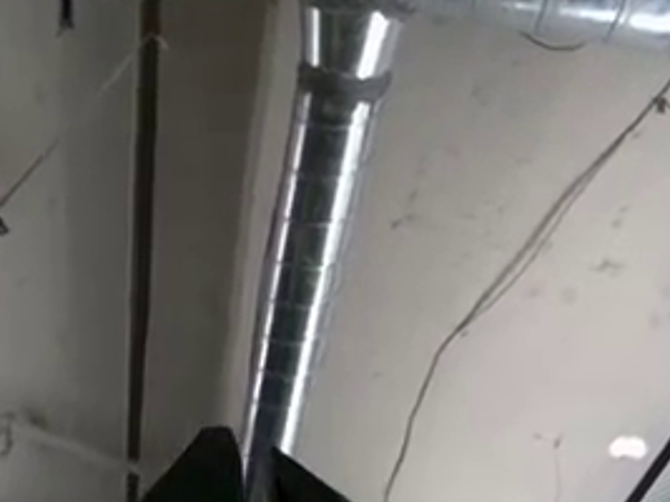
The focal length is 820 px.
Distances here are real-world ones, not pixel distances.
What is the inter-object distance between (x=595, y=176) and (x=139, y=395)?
6.218 ft

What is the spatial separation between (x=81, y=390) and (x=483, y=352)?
1.647m

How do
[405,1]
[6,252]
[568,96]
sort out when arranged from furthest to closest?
[6,252], [568,96], [405,1]

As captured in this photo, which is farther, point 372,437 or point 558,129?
point 372,437

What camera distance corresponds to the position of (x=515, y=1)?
173.6cm

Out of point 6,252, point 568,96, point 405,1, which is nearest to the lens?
point 405,1

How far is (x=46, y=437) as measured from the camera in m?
3.552

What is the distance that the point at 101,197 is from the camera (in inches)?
109.60

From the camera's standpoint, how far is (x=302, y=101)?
1.987 m

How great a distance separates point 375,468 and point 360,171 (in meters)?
1.557

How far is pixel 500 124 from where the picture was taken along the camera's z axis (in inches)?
96.00

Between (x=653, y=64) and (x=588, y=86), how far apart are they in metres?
0.153

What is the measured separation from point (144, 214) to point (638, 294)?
1577 mm

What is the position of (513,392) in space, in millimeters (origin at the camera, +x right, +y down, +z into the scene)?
(593, 493, 2926)

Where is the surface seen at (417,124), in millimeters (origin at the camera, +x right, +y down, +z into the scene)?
(222, -360, 2479)

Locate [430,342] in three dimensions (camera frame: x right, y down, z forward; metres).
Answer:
(0.312, 0.319, 2.890)

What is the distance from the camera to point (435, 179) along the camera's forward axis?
2.567 meters

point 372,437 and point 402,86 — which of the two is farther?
point 372,437

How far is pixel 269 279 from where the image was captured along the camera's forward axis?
229.2cm

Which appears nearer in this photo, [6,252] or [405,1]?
[405,1]

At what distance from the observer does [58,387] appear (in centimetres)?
335.0

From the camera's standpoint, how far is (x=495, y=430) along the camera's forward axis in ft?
9.922

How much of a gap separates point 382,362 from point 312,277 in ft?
2.725
